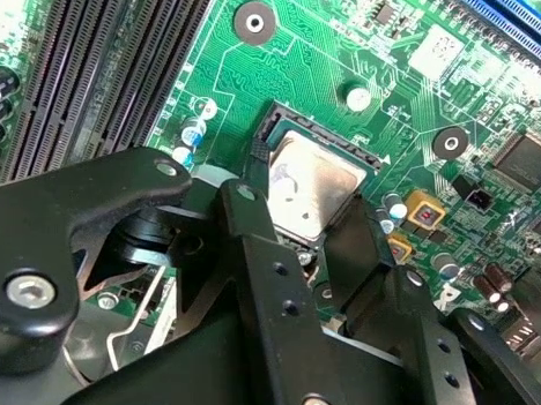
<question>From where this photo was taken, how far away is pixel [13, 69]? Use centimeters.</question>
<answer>13.7 centimeters</answer>
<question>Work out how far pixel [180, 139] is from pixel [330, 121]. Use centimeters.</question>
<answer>4.8 centimeters</answer>
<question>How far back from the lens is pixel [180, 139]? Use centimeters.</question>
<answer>14.6 centimeters</answer>
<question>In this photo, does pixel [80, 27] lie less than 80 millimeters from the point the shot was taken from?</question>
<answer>Nope</answer>
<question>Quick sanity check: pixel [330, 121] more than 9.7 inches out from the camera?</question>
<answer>Nope</answer>
